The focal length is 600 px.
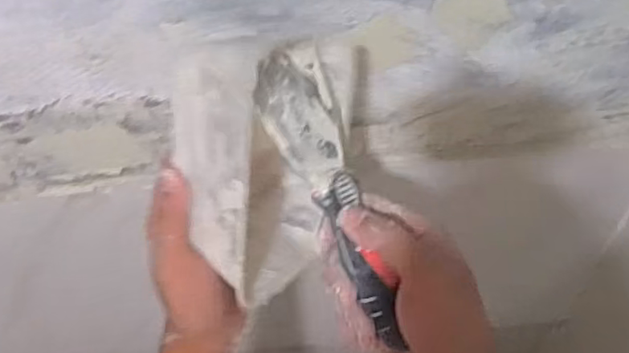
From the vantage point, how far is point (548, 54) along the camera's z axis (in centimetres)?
54.9

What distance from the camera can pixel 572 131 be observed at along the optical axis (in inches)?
25.48

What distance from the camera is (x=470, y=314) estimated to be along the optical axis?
1.144 feet

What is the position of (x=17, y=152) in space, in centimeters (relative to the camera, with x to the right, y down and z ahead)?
(-29.7, -2.6, 59.1)

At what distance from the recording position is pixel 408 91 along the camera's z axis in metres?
0.570

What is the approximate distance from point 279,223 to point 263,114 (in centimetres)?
13.6

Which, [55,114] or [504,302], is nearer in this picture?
[55,114]

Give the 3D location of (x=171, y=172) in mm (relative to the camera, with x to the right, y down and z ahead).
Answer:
(-92, -3, 384)

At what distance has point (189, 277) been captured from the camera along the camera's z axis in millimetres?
393

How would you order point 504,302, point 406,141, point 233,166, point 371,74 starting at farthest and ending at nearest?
1. point 504,302
2. point 406,141
3. point 371,74
4. point 233,166

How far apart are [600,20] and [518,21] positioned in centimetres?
7.7

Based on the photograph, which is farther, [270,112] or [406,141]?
[406,141]

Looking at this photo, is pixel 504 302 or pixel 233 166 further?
pixel 504 302

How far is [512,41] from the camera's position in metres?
0.529

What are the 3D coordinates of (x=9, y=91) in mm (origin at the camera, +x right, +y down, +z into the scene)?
(-273, -77, 524)

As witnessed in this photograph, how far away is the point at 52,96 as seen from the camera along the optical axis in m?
0.534

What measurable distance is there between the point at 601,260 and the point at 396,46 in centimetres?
49.8

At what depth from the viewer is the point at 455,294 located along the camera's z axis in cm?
34.6

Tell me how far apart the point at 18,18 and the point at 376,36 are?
294 mm

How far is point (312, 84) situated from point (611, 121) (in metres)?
0.398

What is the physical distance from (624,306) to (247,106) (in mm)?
684

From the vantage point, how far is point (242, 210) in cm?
34.6

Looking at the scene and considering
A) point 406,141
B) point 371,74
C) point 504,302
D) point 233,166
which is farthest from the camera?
point 504,302
